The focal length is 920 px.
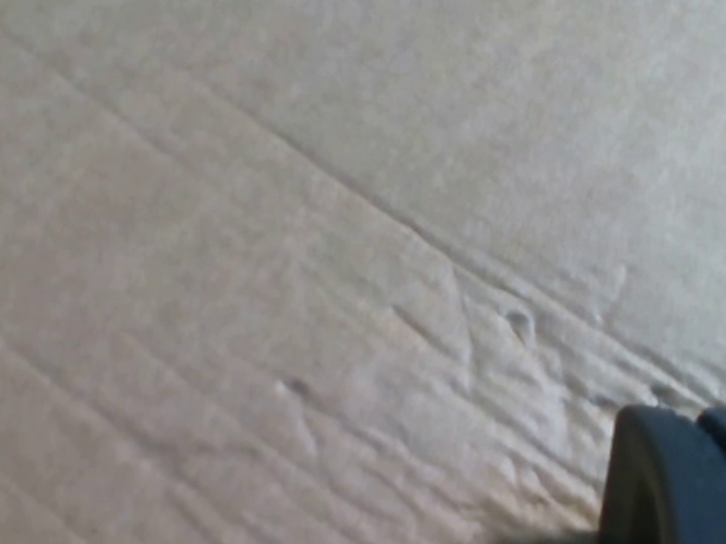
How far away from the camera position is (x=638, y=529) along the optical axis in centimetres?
10.1

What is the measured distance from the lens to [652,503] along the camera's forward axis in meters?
0.097

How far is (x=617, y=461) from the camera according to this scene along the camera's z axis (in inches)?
4.37

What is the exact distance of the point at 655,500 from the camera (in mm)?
96
